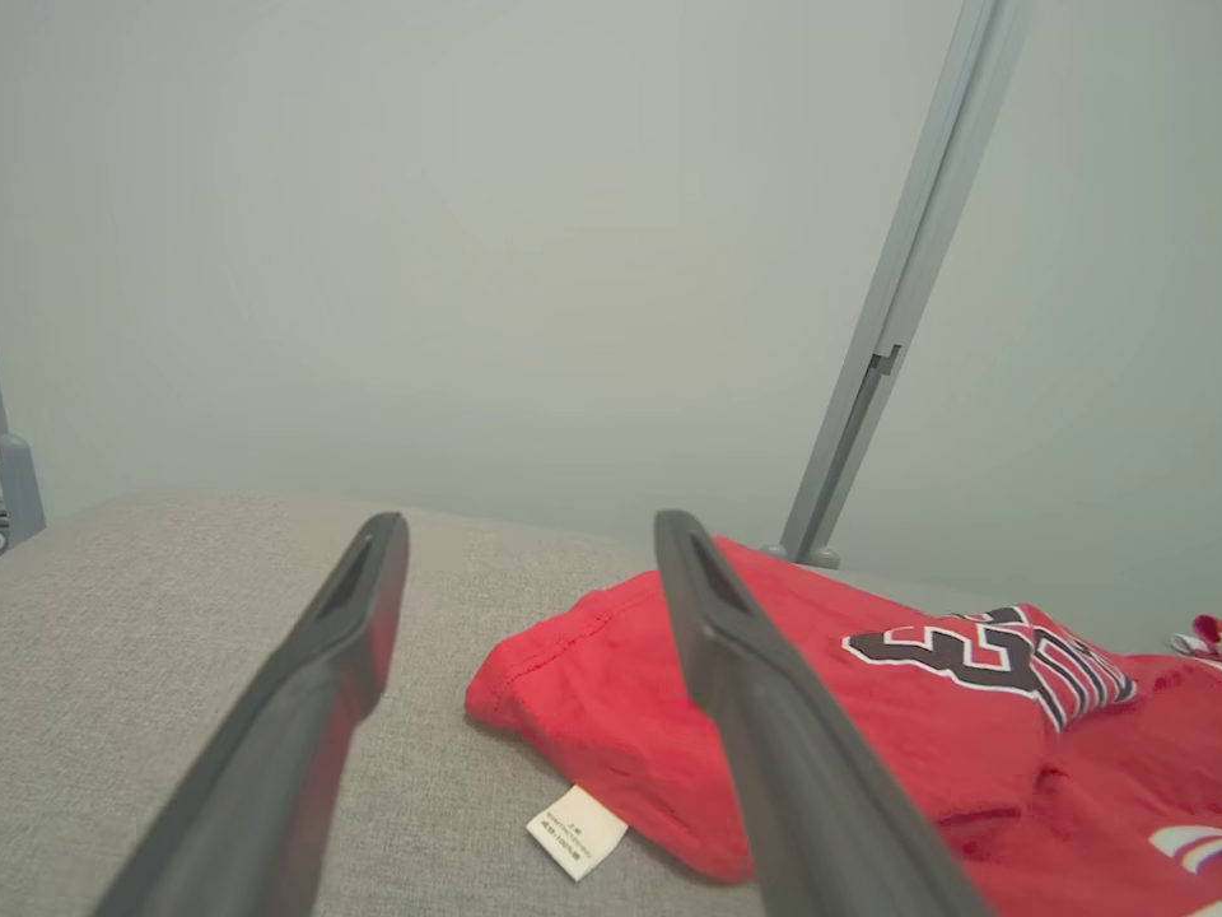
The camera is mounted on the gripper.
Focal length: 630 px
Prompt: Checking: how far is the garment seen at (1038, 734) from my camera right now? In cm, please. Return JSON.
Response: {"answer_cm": 24.4}

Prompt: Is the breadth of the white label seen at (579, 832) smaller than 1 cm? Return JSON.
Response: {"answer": false}

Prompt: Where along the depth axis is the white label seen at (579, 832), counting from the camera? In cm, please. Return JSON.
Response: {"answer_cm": 23.3}

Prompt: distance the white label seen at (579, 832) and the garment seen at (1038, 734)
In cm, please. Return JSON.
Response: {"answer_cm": 18.8}

